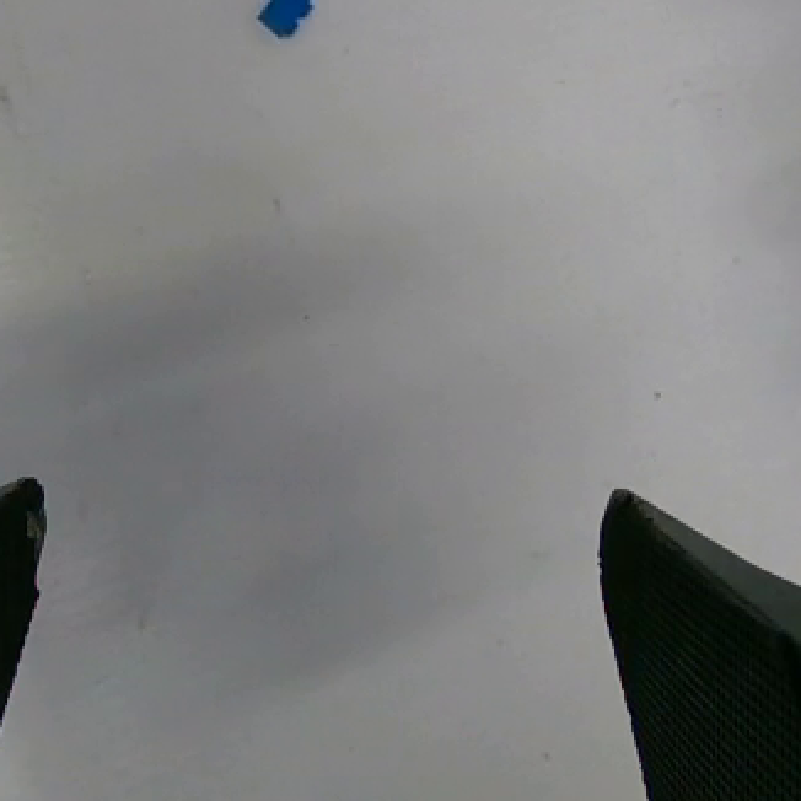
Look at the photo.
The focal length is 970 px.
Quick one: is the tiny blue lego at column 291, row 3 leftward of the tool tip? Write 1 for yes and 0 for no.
1

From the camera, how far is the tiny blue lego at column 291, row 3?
29.9 centimetres.

